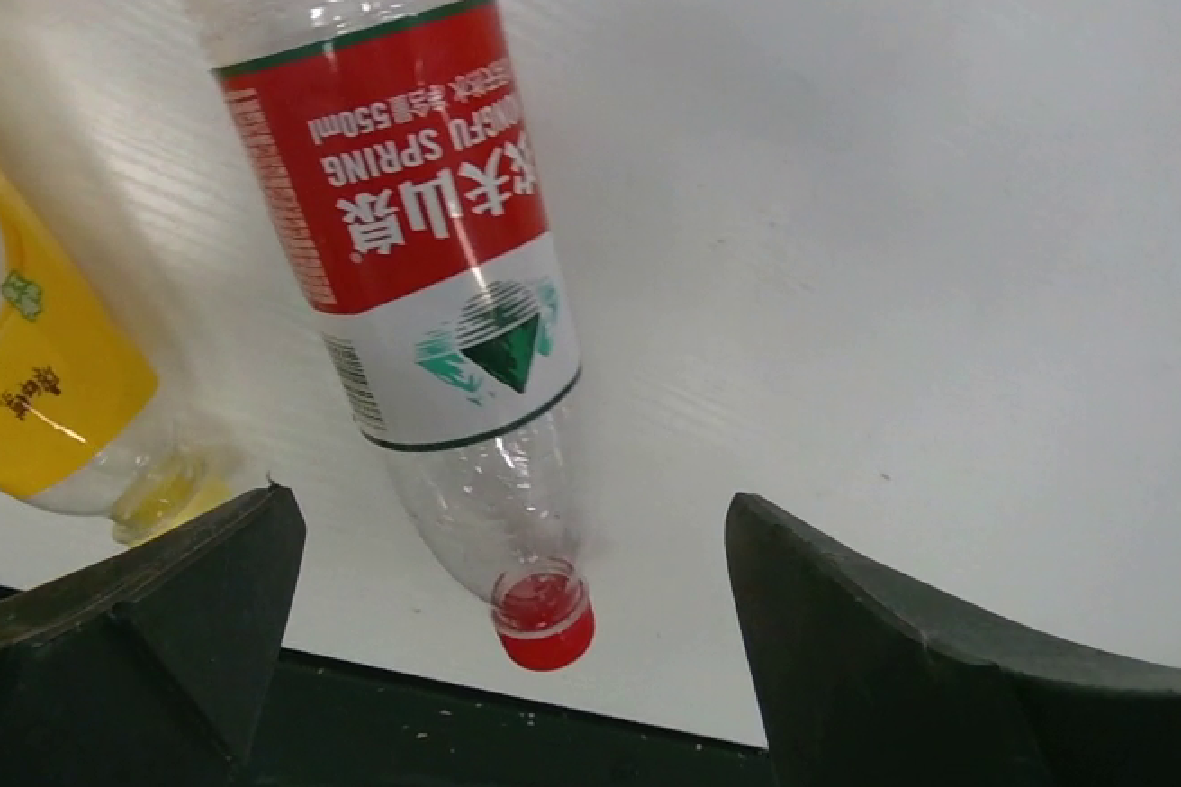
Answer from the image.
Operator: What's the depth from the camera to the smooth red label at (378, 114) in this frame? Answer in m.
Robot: 0.148 m.
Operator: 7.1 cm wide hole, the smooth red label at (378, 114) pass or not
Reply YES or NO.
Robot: YES.
